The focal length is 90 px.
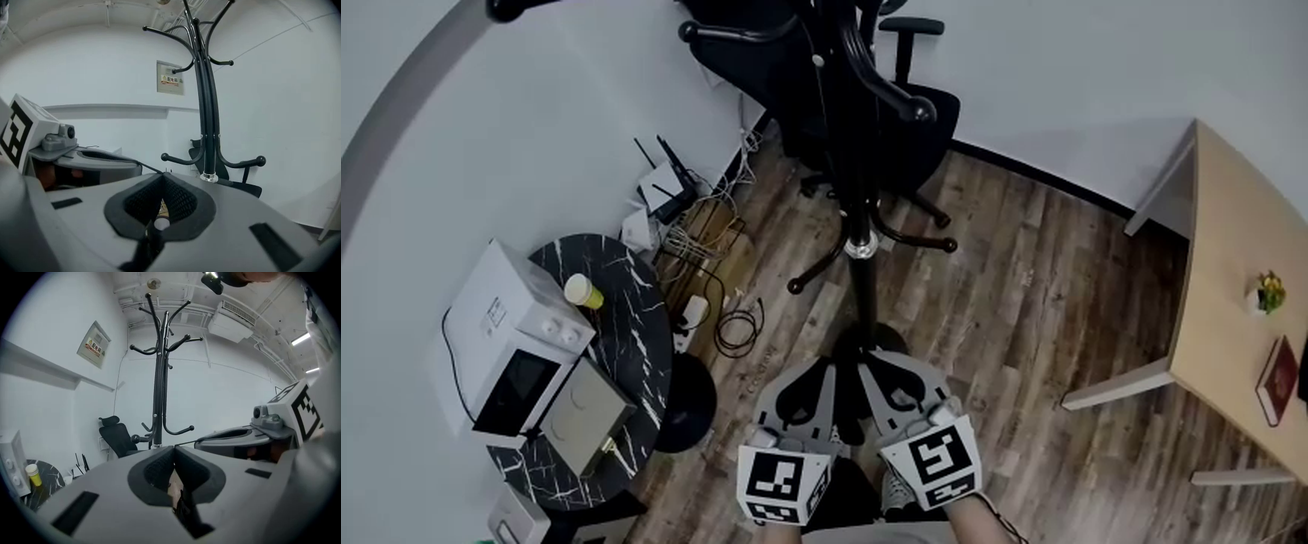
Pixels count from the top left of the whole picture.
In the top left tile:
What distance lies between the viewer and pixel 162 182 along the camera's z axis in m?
0.104

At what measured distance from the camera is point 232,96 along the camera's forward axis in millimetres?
1092

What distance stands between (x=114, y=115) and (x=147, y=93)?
1.684 feet

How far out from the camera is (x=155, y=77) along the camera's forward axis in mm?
1135

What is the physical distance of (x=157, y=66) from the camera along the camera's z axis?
1170 millimetres

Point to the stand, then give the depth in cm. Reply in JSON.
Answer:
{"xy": [207, 109], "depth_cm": 23.8}

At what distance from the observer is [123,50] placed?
906 millimetres

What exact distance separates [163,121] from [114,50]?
1303 mm

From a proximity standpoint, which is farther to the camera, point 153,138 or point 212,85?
point 153,138

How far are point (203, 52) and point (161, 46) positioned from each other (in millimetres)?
1594

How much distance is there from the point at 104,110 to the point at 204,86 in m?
1.220

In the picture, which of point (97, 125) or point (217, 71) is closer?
point (97, 125)

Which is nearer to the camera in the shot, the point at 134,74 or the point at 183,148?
the point at 134,74

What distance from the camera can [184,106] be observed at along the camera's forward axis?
1326 mm

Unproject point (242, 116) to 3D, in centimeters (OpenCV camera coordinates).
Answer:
(92.7, -23.4, 99.7)

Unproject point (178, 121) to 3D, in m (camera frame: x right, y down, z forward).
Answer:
(0.128, -0.222, 1.354)

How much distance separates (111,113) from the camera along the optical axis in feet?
3.366

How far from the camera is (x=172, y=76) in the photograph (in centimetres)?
127.2
